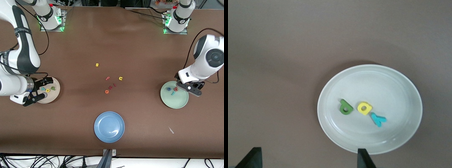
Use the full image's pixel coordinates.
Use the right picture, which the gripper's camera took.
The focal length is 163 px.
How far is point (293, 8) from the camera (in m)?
0.299
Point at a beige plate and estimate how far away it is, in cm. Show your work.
Location: (390, 87)
Edges: (318, 103), (422, 114)
Apparent size = sqrt((422 - 318)**2 + (114 - 103)**2) = 105 px
Real size ~ 19.6 cm
Depth = focal length * real size / apparent size = 163 * 19.6 / 105 = 30.4 cm
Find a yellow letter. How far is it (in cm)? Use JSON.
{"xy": [364, 107], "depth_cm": 33.5}
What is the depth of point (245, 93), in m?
0.391
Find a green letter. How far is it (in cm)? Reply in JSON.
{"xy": [346, 106], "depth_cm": 33.7}
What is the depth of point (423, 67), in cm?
29.1
